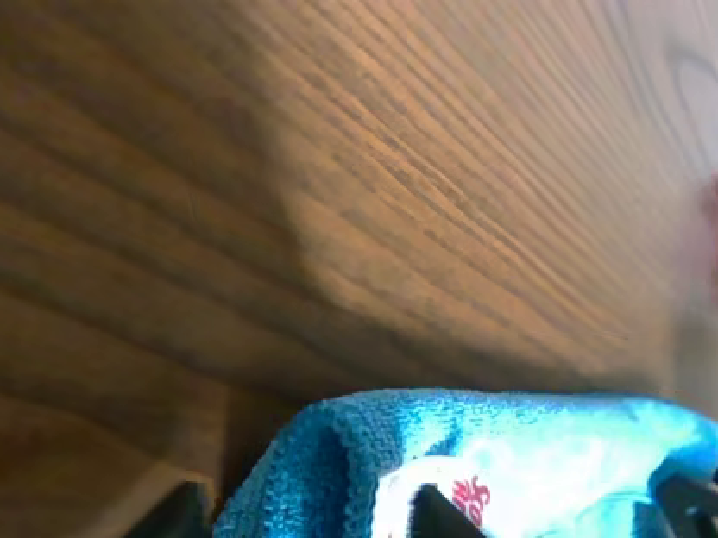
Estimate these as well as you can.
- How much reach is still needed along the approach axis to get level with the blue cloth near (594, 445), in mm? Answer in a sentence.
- The fingertips would come level with the blue cloth near (594, 445) after a forward move of 87mm.
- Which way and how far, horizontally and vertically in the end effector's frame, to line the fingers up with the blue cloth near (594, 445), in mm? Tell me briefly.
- Shift 105mm to the right and 58mm down.
